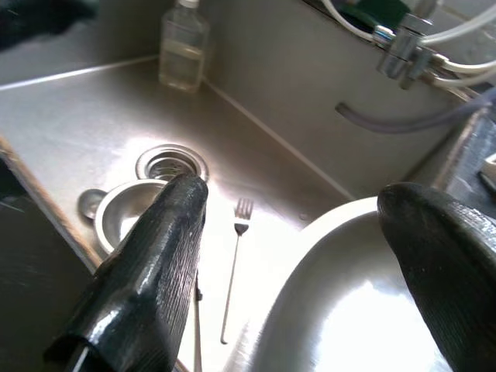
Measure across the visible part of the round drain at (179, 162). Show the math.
Actual size ≈ 10.2 cm
Edge pixels: (137, 162), (205, 163)
Apparent size = √((205 - 137)² + (163 - 162)²) = 68 px
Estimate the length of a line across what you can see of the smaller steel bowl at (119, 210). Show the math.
Actual size ≈ 9.0 cm
Edge pixels: (97, 238), (144, 180)
Apparent size = √((144 - 97)² + (238 - 180)²) = 75 px
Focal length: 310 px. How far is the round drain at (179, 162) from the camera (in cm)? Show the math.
Depth = focal length × actual size / apparent size = 310 × 10.2 / 68 = 46.5 cm
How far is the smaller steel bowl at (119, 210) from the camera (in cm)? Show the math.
Depth = focal length × actual size / apparent size = 310 × 9.0 / 75 = 37.2 cm
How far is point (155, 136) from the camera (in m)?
0.505
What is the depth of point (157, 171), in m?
0.468
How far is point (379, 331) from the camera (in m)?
0.122
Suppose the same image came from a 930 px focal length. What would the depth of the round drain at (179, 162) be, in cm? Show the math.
Depth = focal length × actual size / apparent size = 930 × 10.2 / 68 = 139.5 cm
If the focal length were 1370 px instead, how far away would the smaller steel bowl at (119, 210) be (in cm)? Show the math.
Depth = focal length × actual size / apparent size = 1370 × 9.0 / 75 = 164.4 cm
